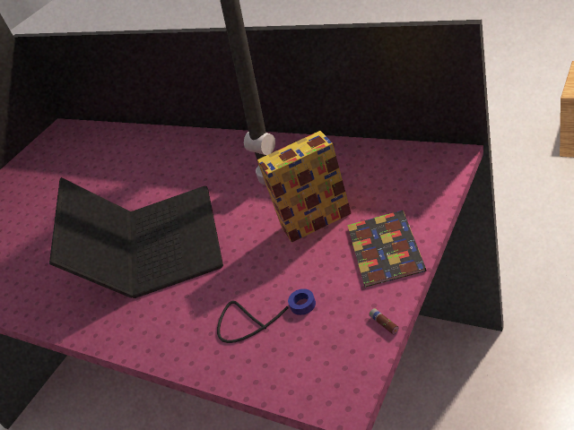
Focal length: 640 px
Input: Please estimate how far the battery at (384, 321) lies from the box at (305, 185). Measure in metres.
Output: Approx. 0.35 m.
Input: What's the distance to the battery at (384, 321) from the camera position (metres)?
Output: Approx. 1.22 m.
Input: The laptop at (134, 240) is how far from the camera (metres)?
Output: Approx. 1.62 m.
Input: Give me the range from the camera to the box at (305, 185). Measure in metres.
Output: Approx. 1.40 m.
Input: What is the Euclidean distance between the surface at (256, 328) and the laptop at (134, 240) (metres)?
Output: Approx. 0.48 m.
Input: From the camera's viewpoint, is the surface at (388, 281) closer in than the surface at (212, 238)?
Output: Yes.
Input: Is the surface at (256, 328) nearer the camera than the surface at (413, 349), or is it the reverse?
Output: The surface at (256, 328).
